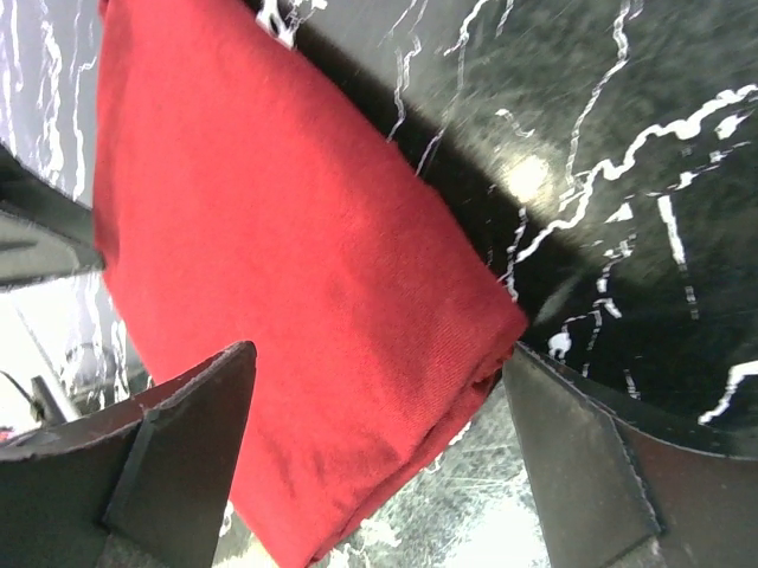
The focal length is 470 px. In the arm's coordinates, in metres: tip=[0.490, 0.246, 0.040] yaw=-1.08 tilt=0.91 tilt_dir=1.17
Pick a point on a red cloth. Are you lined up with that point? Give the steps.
Red cloth: at (262, 218)
Going straight down, the gripper lands at: (386, 346)
Offset right in the picture ≈ -0.062 m
Offset up in the picture ≈ 0.041 m
Picture right, in the arm's axes = (cos(yaw), sin(yaw)) = (cos(-1.08), sin(-1.08)) = (0.471, -0.882)
Picture up, in the arm's axes = (-sin(yaw), cos(yaw)) = (0.882, 0.471)
Move = offset right × picture right + offset up × picture up = -0.062 × (0.471, -0.882) + 0.041 × (0.882, 0.471) = (0.007, 0.074) m
Goal = tip + move = (0.490, 0.246) + (0.007, 0.074) = (0.497, 0.320) m
Length of the move = √(0.007² + 0.074²) = 0.074 m
Lined up (within 0.02 m)? 0.074 ≥ 0.02, so no
